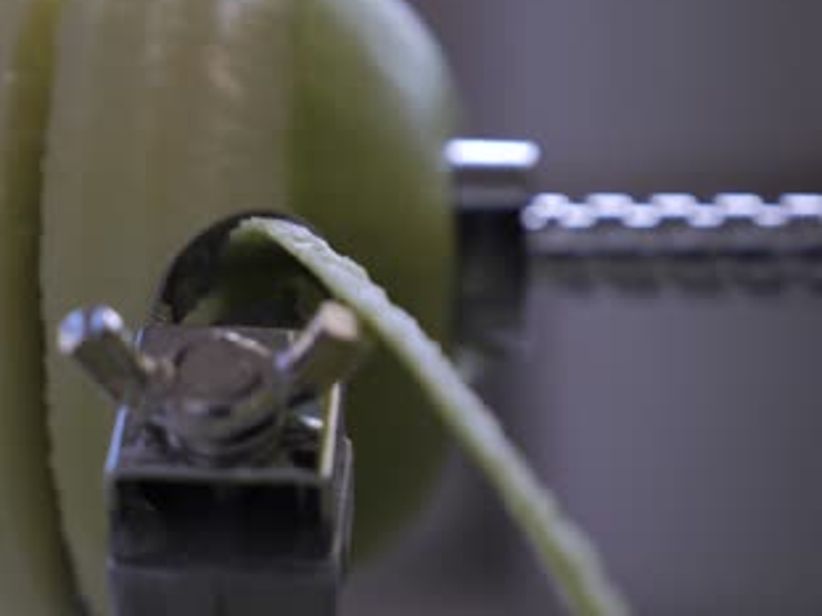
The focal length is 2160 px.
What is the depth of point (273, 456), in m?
0.178
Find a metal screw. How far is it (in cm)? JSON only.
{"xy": [215, 379], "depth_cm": 17.4}
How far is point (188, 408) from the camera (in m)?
0.173
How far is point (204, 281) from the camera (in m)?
0.209
